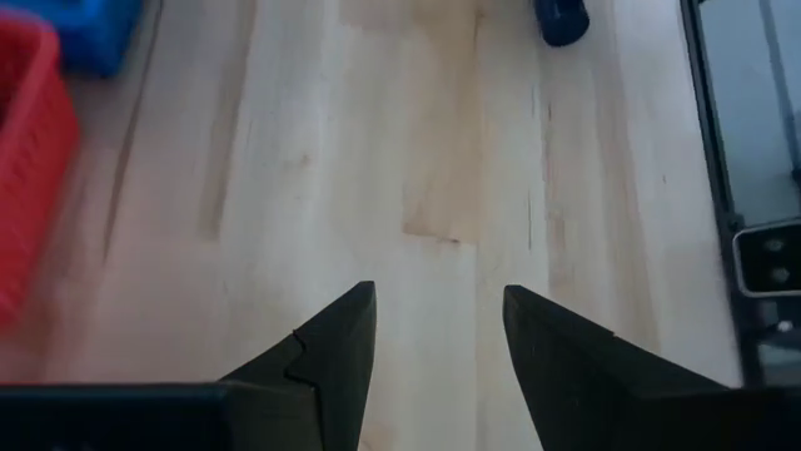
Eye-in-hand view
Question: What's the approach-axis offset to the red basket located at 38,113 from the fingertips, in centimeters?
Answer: 4.2 centimeters ahead.

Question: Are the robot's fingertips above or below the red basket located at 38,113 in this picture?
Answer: In the picture, the robot's fingertips are below the red basket located at 38,113.

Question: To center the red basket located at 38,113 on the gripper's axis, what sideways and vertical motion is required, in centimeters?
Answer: Move the gripper 13.2 centimeters left and 4.6 centimeters up.

